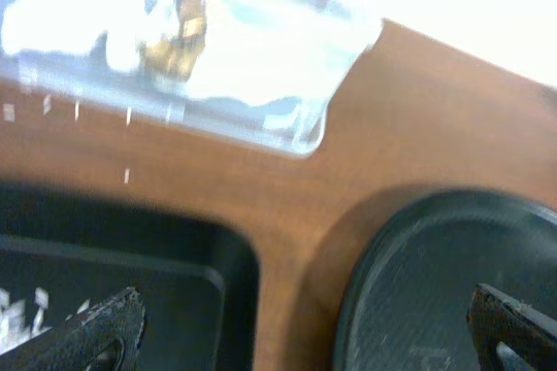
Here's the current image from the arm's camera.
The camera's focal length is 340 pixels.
how far till the fingertips are even with the shallow black tray at (77,246) Answer: about 0.067m
Determine the left-right offset of the shallow black tray at (77,246) from the fingertips. Answer: 0.117m to the left
